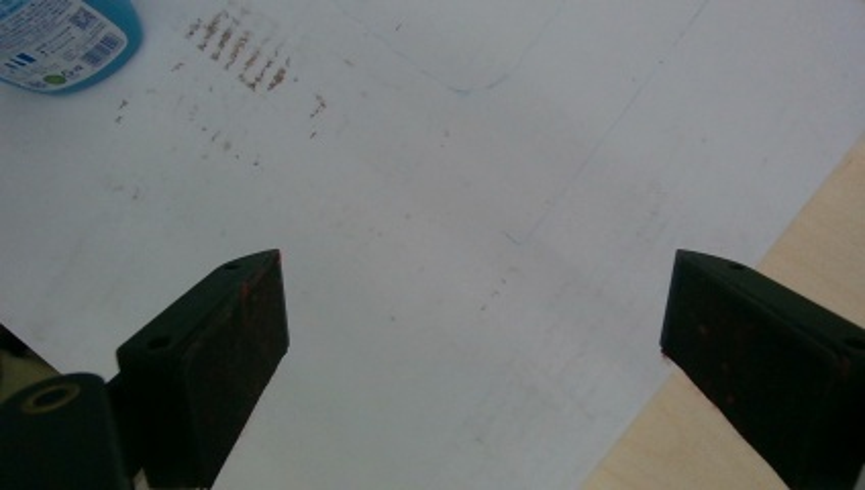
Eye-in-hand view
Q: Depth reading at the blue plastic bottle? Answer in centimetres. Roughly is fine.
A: 25cm
